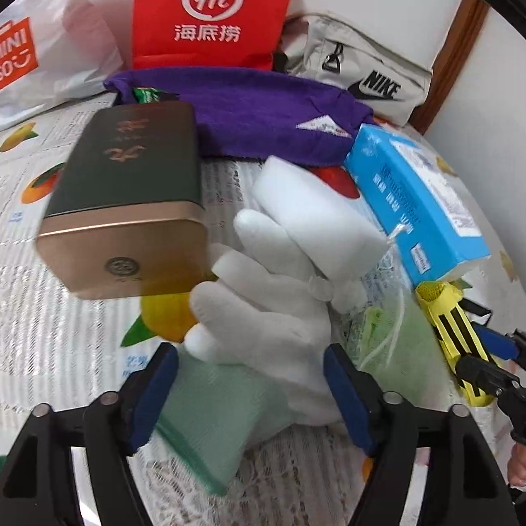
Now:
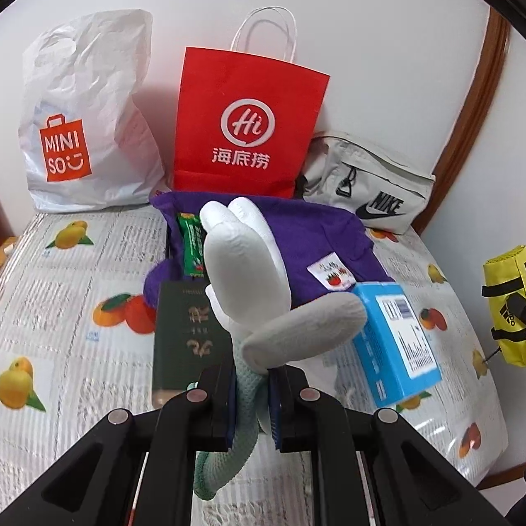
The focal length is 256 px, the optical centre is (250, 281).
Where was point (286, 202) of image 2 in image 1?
[264, 74]
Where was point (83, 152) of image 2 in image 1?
[29, 47]
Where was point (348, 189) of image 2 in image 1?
[336, 65]
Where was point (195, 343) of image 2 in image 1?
[117, 150]
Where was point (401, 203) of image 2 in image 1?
[398, 87]
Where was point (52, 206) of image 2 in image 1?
[3, 121]
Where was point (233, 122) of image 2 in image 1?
out of view
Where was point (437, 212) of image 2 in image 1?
[436, 116]
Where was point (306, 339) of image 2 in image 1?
moved
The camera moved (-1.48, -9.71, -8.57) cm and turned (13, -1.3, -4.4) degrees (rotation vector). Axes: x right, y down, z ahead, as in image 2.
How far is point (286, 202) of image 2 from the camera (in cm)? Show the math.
In image 1: (264, 74)
Lens distortion: too large to triangulate
Depth ≈ 44.0 cm
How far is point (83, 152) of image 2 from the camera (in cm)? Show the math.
In image 1: (29, 47)
Lens distortion: too large to triangulate
Depth ≈ 25.8 cm
